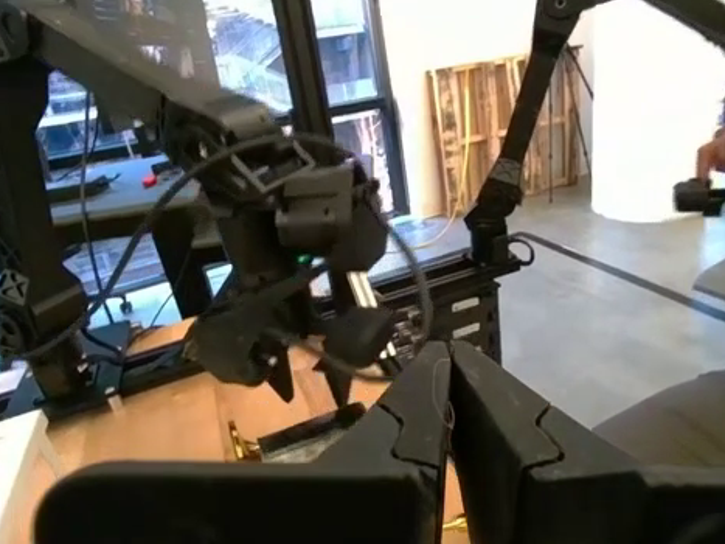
Prompt: checking depth order, the spot at pixel (365, 439) or the spot at pixel (415, 512) nearer the camera?
Response: The spot at pixel (415, 512).

Prompt: Guess how far the spot at pixel (165, 140) is from the lens. Roughly is fine.
Response: 39 cm.

Prompt: Along the viewing direction, how far away is the spot at pixel (345, 361)? Roughly is fine.
Response: 41 cm.

Prompt: The spot at pixel (404, 146) or the spot at pixel (359, 389), farther from camera?
Response: The spot at pixel (404, 146).

Prompt: Quick check: how far is the spot at pixel (404, 146) from the spot at pixel (345, 361)? Roughly is fine.
Response: 326 cm.

Prompt: Let me know the depth of the spot at pixel (565, 454). Roughly is fine.
Response: 6 cm.

Prompt: Now find how far the spot at pixel (365, 439) is from the spot at pixel (165, 140). Roughly is fine.
Response: 38 cm.

Prompt: How far apart are the spot at pixel (415, 512) and the spot at pixel (359, 389) in real space, point to point? Roughly is fine.
Response: 56 cm.

